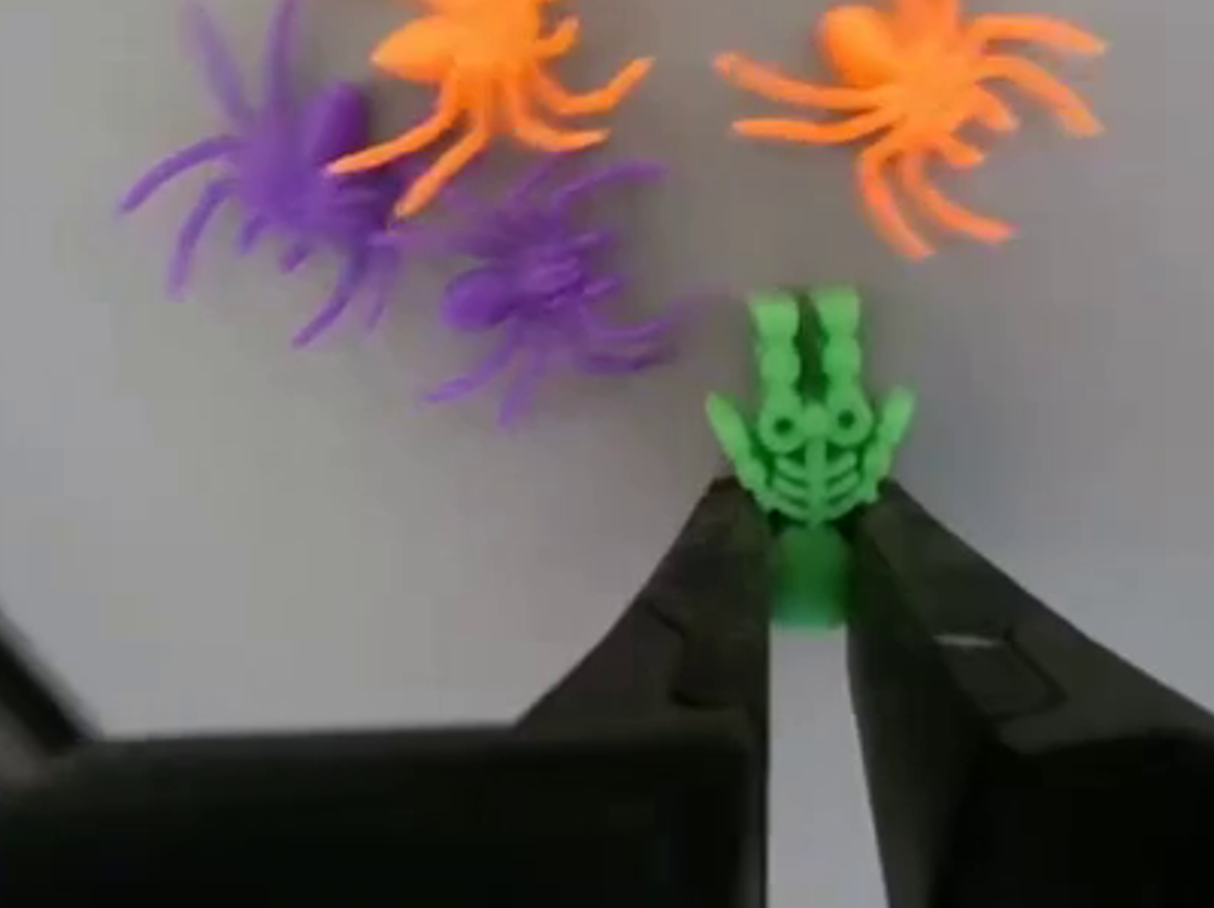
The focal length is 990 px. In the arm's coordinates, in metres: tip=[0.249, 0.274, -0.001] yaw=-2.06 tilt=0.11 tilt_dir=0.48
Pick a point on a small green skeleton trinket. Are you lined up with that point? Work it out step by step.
Small green skeleton trinket: at (812, 434)
Where the gripper would land: (823, 497)
Offset right in the picture ≈ -0.002 m
Offset up in the picture ≈ 0.014 m
Picture right, in the arm's axes = (cos(yaw), sin(yaw)) = (cos(-2.06), sin(-2.06)) = (-0.470, -0.883)
Picture up, in the arm's axes = (-sin(yaw), cos(yaw)) = (0.883, -0.470)
Move = offset right · picture right + offset up · picture up = -0.002 · (-0.470, -0.883) + 0.014 · (0.883, -0.470) = (0.013, -0.005) m
Target = tip + move = (0.249, 0.274) + (0.013, -0.005) = (0.262, 0.269) m
Length of the move = √(0.013² + (-0.005)²) = 0.014 m
Lined up (within 0.02 m)? 0.014 < 0.02, so yes
